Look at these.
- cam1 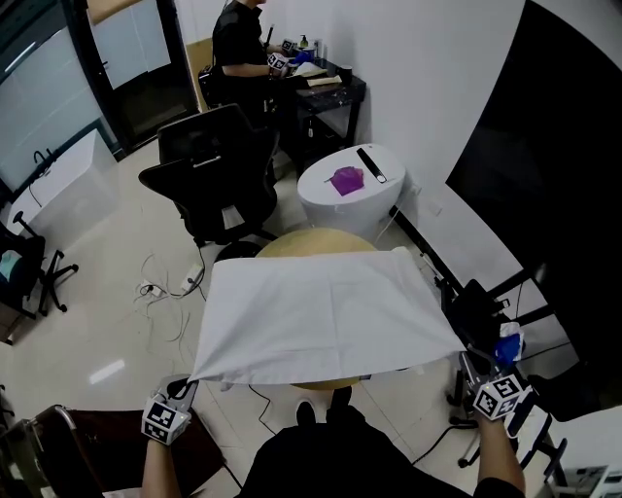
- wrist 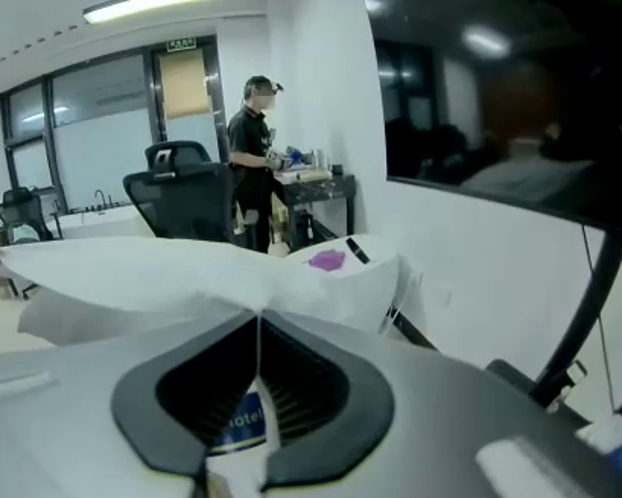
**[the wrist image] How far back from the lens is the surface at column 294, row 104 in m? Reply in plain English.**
The surface at column 294, row 104 sits about 2.13 m away.

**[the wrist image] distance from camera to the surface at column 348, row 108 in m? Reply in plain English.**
Looks like 1.39 m.

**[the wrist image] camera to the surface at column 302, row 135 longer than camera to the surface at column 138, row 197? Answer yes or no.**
Yes

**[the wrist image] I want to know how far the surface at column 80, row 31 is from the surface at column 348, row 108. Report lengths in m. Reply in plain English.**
3.26 m or so.

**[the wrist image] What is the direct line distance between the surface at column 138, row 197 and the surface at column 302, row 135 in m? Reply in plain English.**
Around 1.90 m, point to point.

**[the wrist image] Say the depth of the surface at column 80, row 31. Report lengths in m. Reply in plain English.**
Somewhere near 0.99 m.

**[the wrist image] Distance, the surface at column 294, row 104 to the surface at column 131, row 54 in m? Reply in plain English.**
It comes to 2.31 m.

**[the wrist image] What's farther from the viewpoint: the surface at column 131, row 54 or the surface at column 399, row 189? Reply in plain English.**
The farther one is the surface at column 131, row 54.

